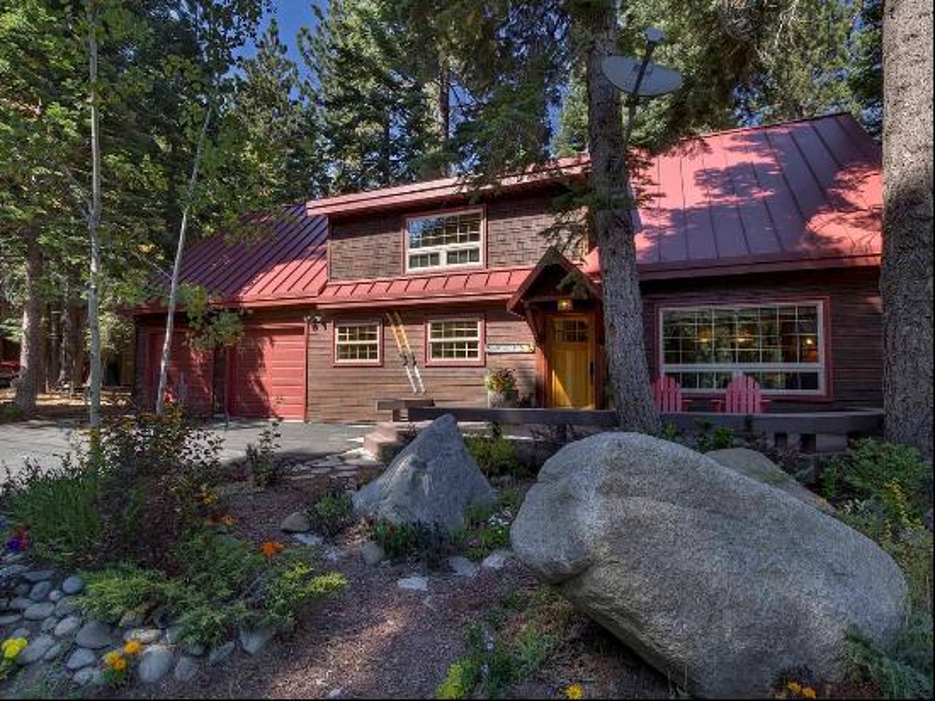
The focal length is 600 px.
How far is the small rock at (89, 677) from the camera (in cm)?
305.3
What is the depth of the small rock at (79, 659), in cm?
318.8
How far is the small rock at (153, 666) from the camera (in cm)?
307.8
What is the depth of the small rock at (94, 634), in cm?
331.8
